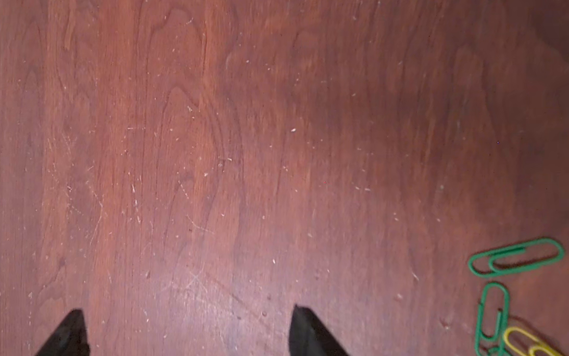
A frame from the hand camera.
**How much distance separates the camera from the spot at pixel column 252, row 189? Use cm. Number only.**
18.7

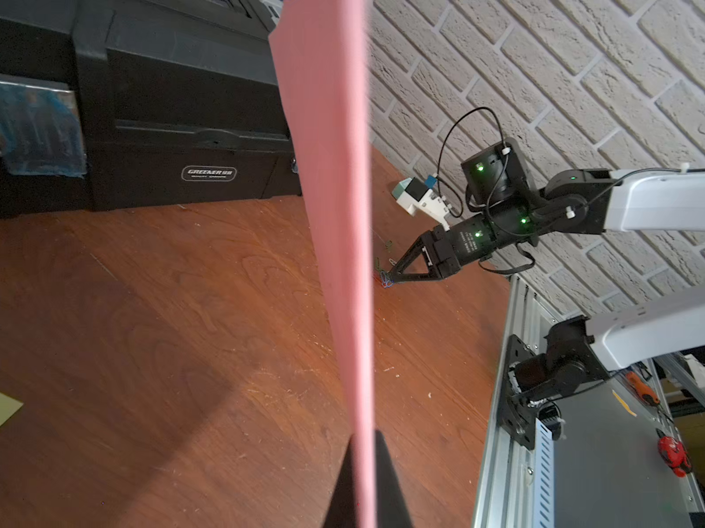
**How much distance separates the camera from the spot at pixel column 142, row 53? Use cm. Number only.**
23.9

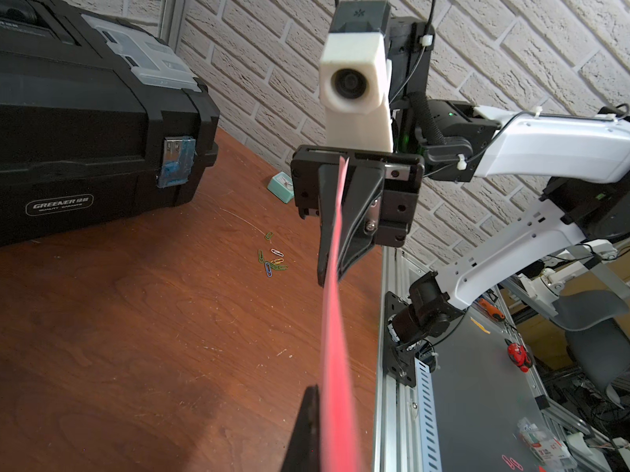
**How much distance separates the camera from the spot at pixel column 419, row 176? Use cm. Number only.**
19.5

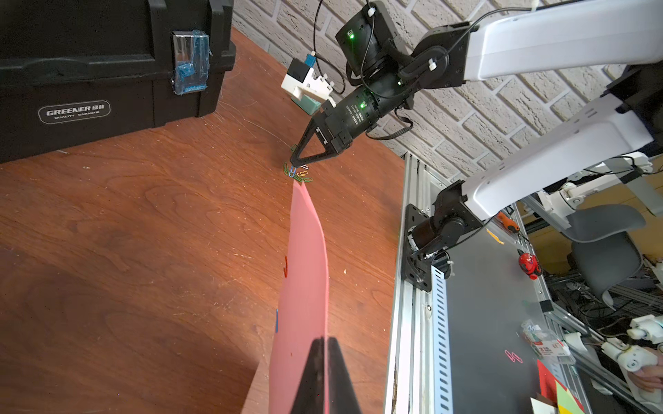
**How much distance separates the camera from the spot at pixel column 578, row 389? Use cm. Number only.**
55.4

